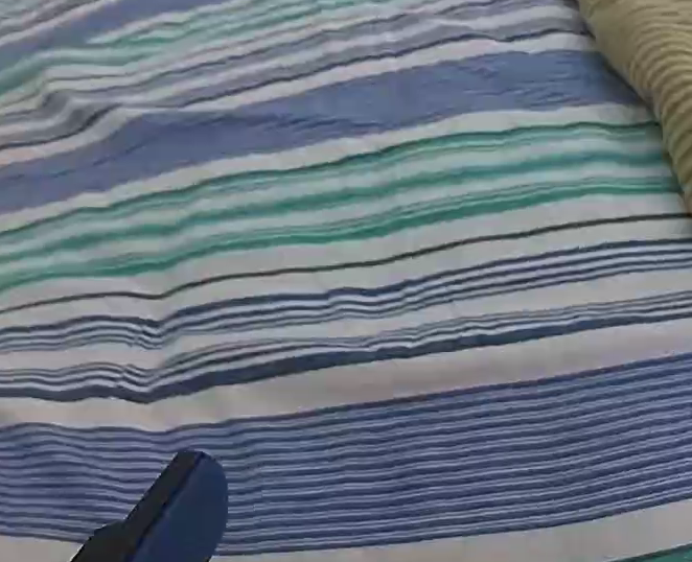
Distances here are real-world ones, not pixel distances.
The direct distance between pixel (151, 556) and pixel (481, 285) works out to 176 mm.
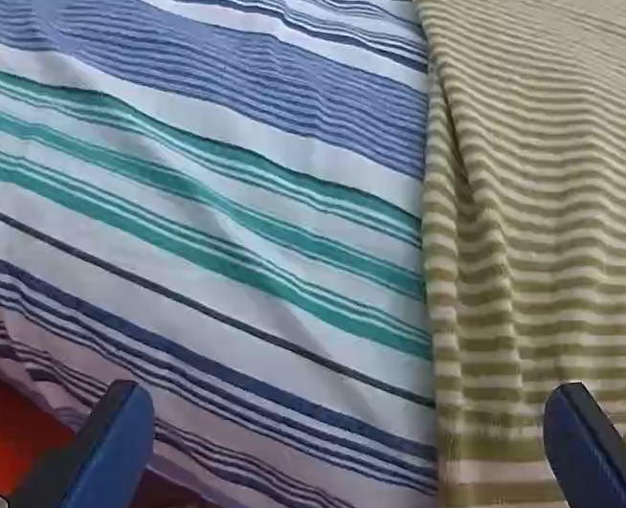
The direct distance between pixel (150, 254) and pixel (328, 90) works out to 98 mm.
